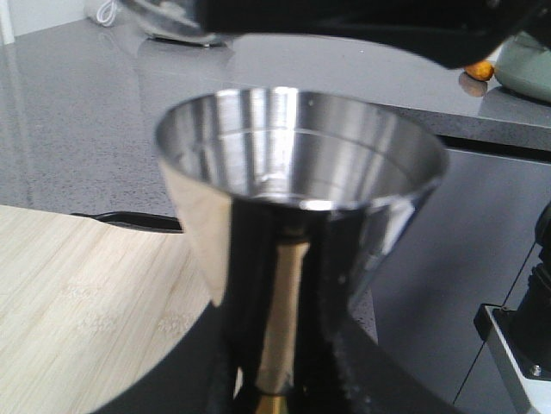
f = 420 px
Q1. Does the spot at pixel (142, 334) or the spot at pixel (228, 127) sit farther from the camera?
A) the spot at pixel (142, 334)
B) the spot at pixel (228, 127)
A1. A) the spot at pixel (142, 334)

Q2. Out of the spot at pixel (22, 168) and the spot at pixel (242, 290), which is closer in?
A) the spot at pixel (242, 290)
B) the spot at pixel (22, 168)
A2. A) the spot at pixel (242, 290)

Q3. depth from camera for the spot at pixel (78, 15)
A) 101.0 centimetres
B) 43.2 centimetres
C) 66.0 centimetres
A3. A) 101.0 centimetres

Q4. Check if the spot at pixel (453, 318) is closer to camera than the spot at pixel (188, 366).
A) No
B) Yes
A4. A) No

